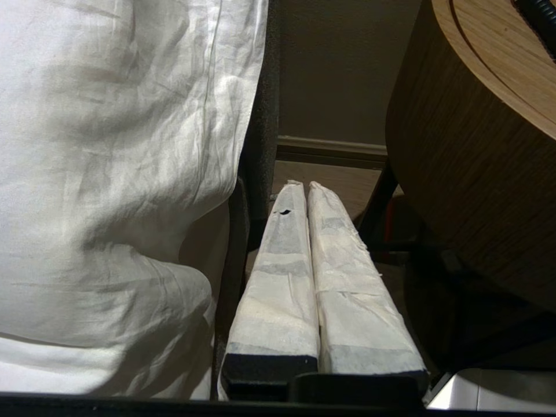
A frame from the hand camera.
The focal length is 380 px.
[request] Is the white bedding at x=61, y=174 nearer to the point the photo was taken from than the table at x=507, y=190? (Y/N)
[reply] Y
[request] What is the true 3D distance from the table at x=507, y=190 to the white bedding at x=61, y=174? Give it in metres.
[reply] 0.286 metres
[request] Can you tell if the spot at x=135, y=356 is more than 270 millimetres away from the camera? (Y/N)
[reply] N
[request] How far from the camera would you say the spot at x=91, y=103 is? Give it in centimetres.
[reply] 18.3 centimetres
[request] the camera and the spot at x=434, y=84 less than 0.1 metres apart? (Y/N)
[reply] N
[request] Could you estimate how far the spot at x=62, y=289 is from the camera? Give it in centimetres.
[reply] 16.6 centimetres
